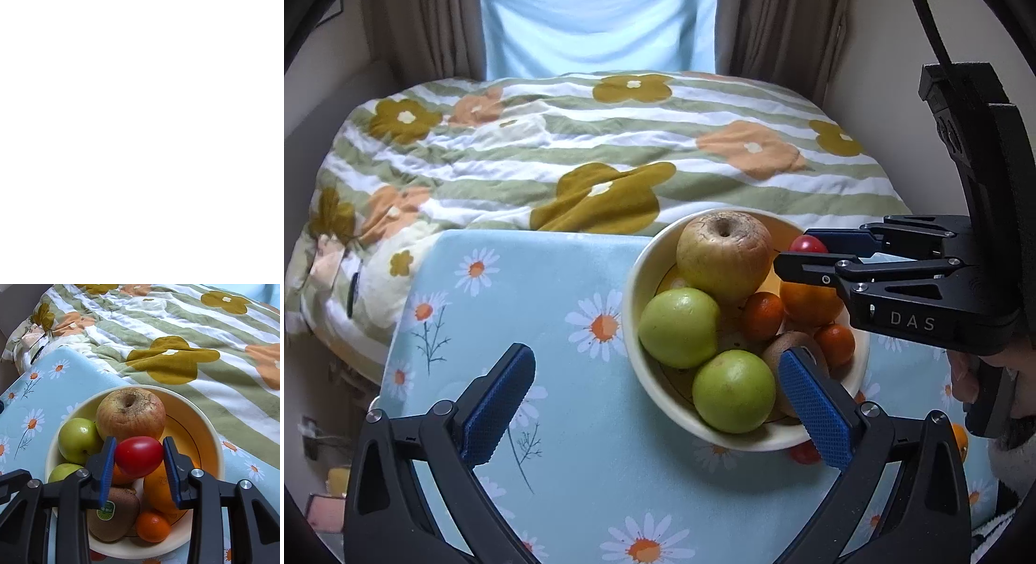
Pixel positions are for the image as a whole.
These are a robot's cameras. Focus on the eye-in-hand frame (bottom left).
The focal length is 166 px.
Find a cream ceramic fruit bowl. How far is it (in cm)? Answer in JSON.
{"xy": [213, 445], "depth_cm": 15.2}
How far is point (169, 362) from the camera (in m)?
0.488
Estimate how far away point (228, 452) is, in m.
0.180
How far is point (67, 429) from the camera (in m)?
0.167
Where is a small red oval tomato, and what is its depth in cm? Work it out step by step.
Position in the image: (139, 456)
Opposite edges: (119, 468), (159, 442)
Size in pixels = sqrt((159 - 119)**2 + (468 - 442)**2) = 48 px
Real size ~ 3.3 cm
Distance = focal length * real size / size in pixels = 166 * 3.3 / 48 = 11.4 cm
